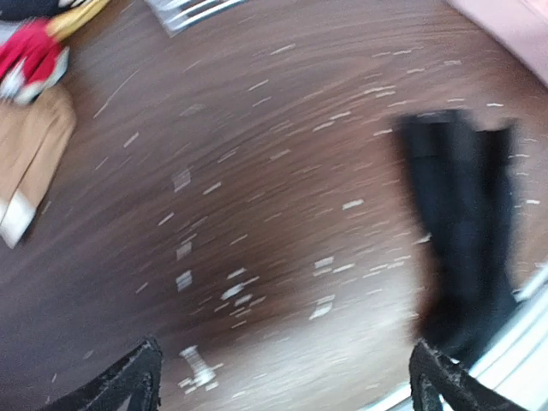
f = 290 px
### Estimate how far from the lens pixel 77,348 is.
Around 19 centimeters.

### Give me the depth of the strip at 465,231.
Around 22 centimeters.

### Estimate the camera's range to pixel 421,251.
Around 22 centimeters.

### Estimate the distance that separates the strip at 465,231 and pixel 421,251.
Around 5 centimeters.

